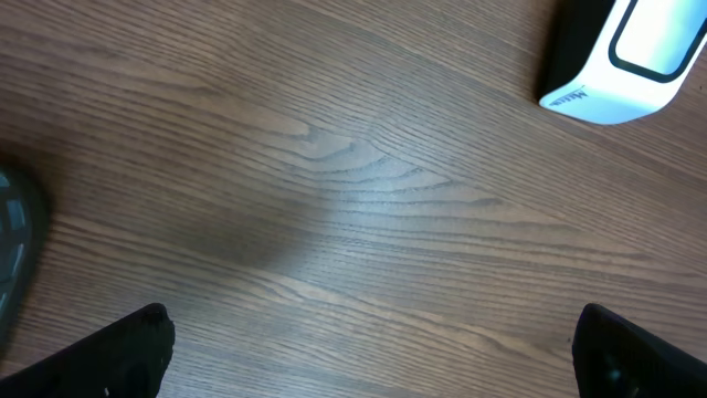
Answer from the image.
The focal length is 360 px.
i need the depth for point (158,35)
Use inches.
10.3 inches.
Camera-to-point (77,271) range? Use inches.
10.3 inches.
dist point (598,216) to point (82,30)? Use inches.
18.3 inches.
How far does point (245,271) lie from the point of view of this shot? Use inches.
11.3 inches.
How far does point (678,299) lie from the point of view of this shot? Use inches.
14.9 inches.
